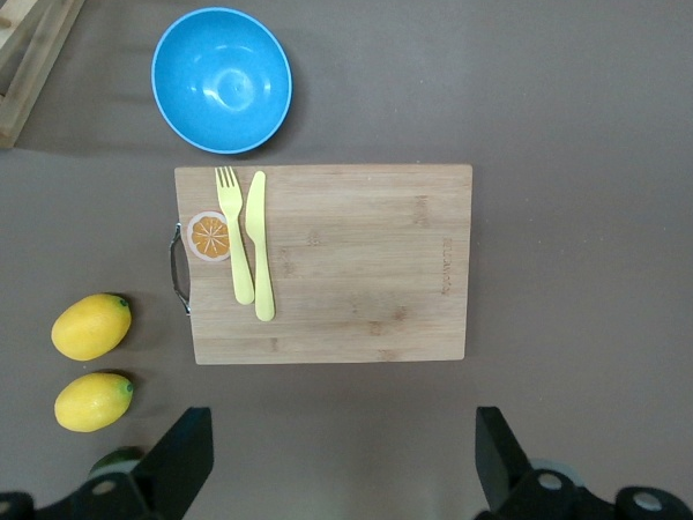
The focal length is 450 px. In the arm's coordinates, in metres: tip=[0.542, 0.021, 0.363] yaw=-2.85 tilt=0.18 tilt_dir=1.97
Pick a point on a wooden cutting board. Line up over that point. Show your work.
Wooden cutting board: at (347, 267)
Where the gripper would land: (357, 220)
Gap right in the picture: about -0.013 m
Gap up in the picture: about -0.054 m
Picture right, in the arm's axes = (cos(yaw), sin(yaw)) = (cos(-2.85), sin(-2.85)) = (-0.958, -0.287)
Picture up, in the arm's axes = (-sin(yaw), cos(yaw)) = (0.287, -0.958)
Move = gap right * picture right + gap up * picture up = -0.013 * (-0.958, -0.287) + (-0.054) * (0.287, -0.958) = (-0.003, 0.055) m
Target = tip + move = (0.542, 0.021) + (-0.003, 0.055) = (0.539, 0.076) m
Distance to move = sqrt((-0.003)^2 + 0.055^2) = 0.055 m
Lined up before moving (within 0.02 m)? 0.055 >= 0.02, so no
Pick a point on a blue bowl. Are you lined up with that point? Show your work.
Blue bowl: at (223, 79)
Where the gripper would land: (357, 220)
Gap right in the picture: about -0.136 m
Gap up in the picture: about 0.153 m
Picture right, in the arm's axes = (cos(yaw), sin(yaw)) = (cos(-2.85), sin(-2.85)) = (-0.958, -0.287)
Picture up, in the arm's axes = (-sin(yaw), cos(yaw)) = (0.287, -0.958)
Move = gap right * picture right + gap up * picture up = -0.136 * (-0.958, -0.287) + 0.153 * (0.287, -0.958) = (0.174, -0.108) m
Target = tip + move = (0.542, 0.021) + (0.174, -0.108) = (0.716, -0.087) m
Distance to move = sqrt(0.174^2 + (-0.108)^2) = 0.205 m
Lined up (within 0.02 m)? 0.205 >= 0.02, so no
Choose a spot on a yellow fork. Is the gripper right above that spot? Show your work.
Yellow fork: at (235, 237)
Where the gripper would land: (357, 220)
Gap right in the picture: about -0.137 m
Gap up in the picture: about -0.014 m
Picture right, in the arm's axes = (cos(yaw), sin(yaw)) = (cos(-2.85), sin(-2.85)) = (-0.958, -0.287)
Picture up, in the arm's axes = (-sin(yaw), cos(yaw)) = (0.287, -0.958)
Move = gap right * picture right + gap up * picture up = -0.137 * (-0.958, -0.287) + (-0.014) * (0.287, -0.958) = (0.127, 0.053) m
Target = tip + move = (0.542, 0.021) + (0.127, 0.053) = (0.669, 0.074) m
Distance to move = sqrt(0.127^2 + 0.053^2) = 0.138 m
Lined up (within 0.02 m)? 0.138 >= 0.02, so no
